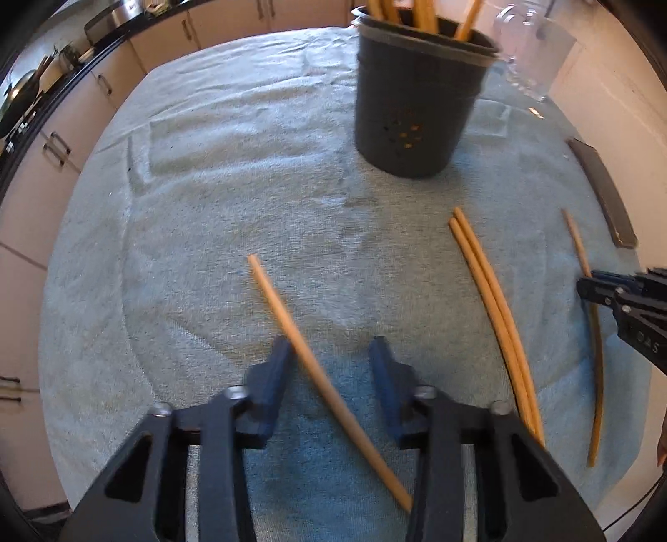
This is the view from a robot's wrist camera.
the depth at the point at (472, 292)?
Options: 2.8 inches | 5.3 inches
5.3 inches
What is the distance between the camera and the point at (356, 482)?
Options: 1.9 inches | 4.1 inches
4.1 inches
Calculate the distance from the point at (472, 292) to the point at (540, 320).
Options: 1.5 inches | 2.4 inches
2.4 inches
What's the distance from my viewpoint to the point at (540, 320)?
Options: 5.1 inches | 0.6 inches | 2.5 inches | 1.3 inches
5.1 inches
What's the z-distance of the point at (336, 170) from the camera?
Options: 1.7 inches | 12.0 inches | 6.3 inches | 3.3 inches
6.3 inches
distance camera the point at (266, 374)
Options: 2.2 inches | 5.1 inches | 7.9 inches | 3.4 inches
3.4 inches
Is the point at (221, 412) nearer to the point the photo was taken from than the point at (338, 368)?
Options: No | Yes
Yes
